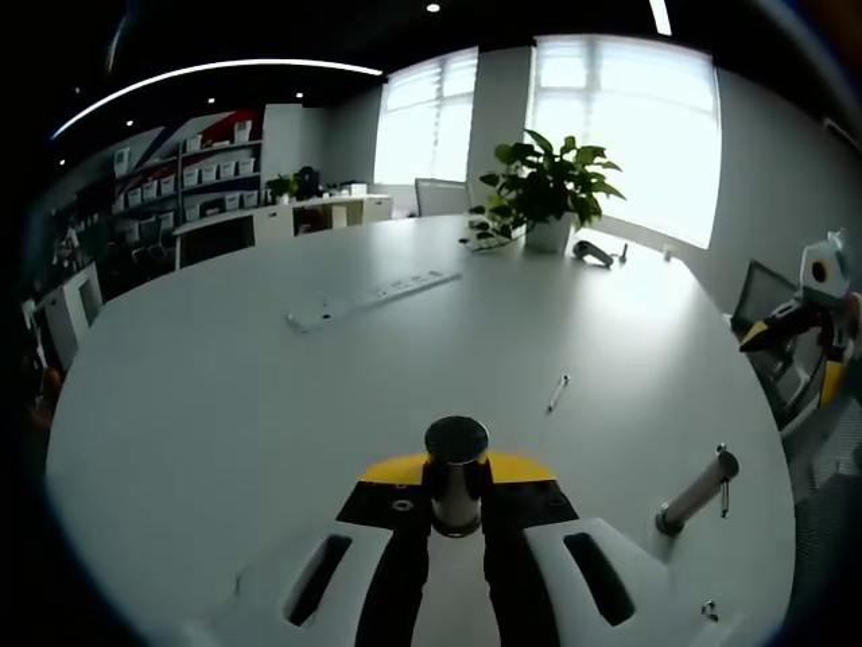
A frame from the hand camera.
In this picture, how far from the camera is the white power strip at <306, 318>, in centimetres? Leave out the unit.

31.6

